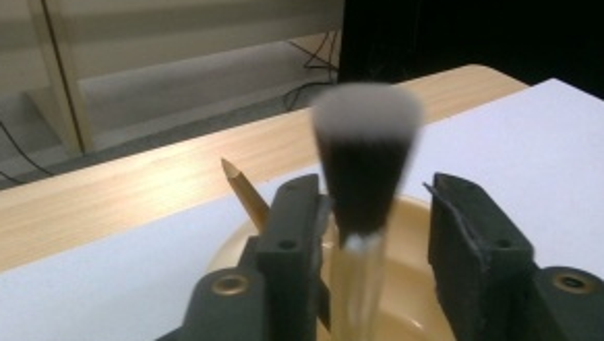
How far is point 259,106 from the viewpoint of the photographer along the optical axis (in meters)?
1.76

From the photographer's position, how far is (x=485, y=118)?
16.45 inches

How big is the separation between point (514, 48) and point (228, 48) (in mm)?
917

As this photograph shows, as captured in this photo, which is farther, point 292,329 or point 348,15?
point 348,15

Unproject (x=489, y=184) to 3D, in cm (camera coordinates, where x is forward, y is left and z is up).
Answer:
(33.2, -14.3, -1.1)

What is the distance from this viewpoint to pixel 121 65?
1351 millimetres

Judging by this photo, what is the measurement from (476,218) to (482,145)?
0.32 m

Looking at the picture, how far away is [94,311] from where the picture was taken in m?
0.22

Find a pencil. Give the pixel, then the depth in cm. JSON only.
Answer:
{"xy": [243, 187], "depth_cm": 10.0}

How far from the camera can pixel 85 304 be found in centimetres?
22.3

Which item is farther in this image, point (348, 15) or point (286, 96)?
point (286, 96)

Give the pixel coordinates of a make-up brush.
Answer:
[365, 143]

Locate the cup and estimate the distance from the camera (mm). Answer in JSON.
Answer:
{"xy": [416, 333], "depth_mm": 170}

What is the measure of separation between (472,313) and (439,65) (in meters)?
1.33

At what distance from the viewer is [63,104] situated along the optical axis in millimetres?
1297

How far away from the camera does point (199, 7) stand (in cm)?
140.7

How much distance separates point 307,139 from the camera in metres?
0.40

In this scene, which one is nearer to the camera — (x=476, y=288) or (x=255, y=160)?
(x=476, y=288)

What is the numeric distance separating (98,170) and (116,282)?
0.13 meters

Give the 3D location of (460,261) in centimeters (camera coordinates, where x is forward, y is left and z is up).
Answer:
(8.5, -3.1, -1.8)
